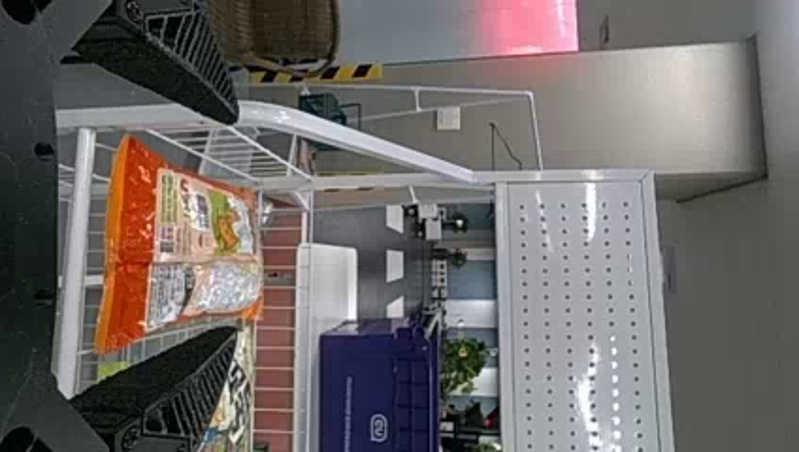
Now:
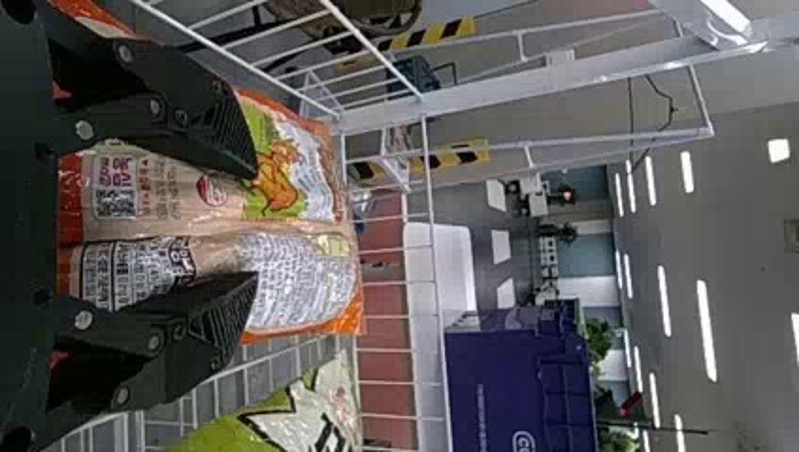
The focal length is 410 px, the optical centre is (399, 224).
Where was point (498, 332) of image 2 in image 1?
[365, 335]
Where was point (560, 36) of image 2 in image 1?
[451, 96]
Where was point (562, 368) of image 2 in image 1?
[411, 363]
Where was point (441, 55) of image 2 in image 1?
[350, 95]
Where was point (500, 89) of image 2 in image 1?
[354, 182]
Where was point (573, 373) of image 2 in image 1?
[419, 368]
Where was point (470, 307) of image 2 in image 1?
[350, 316]
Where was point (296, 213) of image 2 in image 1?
[236, 250]
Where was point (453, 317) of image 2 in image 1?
[334, 323]
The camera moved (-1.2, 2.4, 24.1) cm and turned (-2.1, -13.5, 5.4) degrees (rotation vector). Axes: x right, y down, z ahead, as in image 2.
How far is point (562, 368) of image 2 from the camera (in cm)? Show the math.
In image 1: (411, 363)
Lens distortion: small
Without the rotation = (411, 363) rotated by (2.1, 13.5, -5.4) degrees = (522, 345)
Disparity in x = 522 - 562 = -40 px
Pixels from centre = 522 - 399 = 123 px
Depth = (focal length * move right - pixels from centre * move ahead) / disparity = (410 * (-1.2) - 123 * 24.1) / (-40) = (-492 - 2964.3) / (-40) = -3456.3 / (-40) = 86.4 cm
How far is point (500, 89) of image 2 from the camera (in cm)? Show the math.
In image 1: (354, 182)
Lens distortion: small
Without the rotation = (354, 182) rotated by (2.1, 13.5, -5.4) degrees = (446, 167)
Disparity in y = 167 - 89 = 78 px
Pixels from centre = 167 - 224 = -57 px
Depth = (focal length * move down - pixels from centre * move ahead) / disparity = (410 * 2.4 - (-57) * 24.1) / 78 = (984 - (-1373.7)) / 78 = 2357.7 / 78 = 30.2 cm
